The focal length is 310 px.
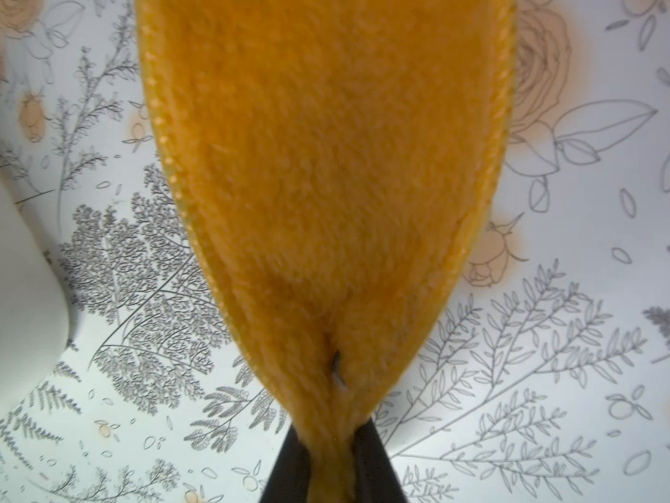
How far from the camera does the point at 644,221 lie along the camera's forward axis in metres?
0.097

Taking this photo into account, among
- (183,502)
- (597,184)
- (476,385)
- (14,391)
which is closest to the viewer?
(597,184)

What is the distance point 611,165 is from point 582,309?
4.3cm

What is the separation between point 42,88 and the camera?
5.89 inches

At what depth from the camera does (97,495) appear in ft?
0.626

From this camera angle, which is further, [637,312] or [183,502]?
[183,502]

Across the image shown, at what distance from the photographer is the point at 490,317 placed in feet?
0.371

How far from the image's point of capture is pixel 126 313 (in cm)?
15.9

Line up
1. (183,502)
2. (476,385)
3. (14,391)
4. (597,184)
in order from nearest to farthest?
(597,184) → (476,385) → (14,391) → (183,502)

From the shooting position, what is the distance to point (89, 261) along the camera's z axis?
160 mm

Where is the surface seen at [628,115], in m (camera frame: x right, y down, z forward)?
(0.086, -0.037, 0.093)

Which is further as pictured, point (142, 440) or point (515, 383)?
point (142, 440)

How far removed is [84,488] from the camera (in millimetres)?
193

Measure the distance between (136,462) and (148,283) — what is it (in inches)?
4.01

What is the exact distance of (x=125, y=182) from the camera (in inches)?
5.73

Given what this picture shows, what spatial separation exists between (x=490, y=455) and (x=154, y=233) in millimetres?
166

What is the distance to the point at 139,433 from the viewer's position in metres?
0.172

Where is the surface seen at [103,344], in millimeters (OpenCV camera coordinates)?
(-126, 47, 168)

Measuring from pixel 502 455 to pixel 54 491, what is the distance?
0.270 meters

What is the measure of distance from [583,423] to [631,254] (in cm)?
5.6

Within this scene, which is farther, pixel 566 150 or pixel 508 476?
pixel 508 476

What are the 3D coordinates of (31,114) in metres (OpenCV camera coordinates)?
(-0.154, -0.065, 0.154)

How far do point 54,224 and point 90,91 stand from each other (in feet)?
0.226
